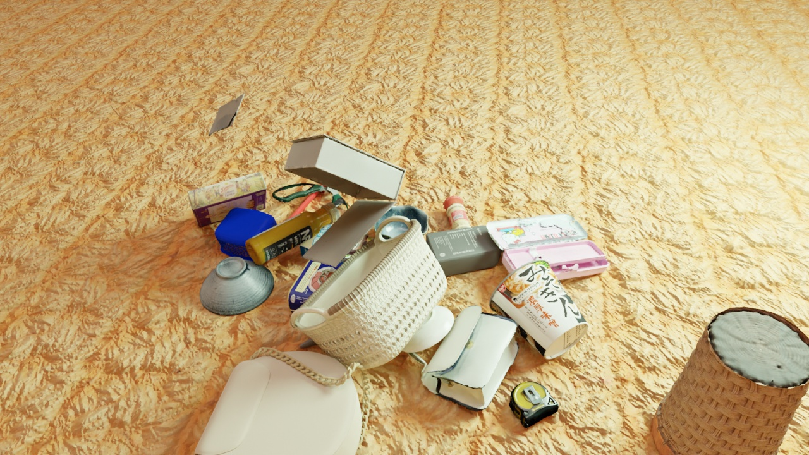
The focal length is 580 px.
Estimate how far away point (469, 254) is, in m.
1.08
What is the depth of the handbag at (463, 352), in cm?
91.3
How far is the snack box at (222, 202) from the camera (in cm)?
118.1
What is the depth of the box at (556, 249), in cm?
108.0
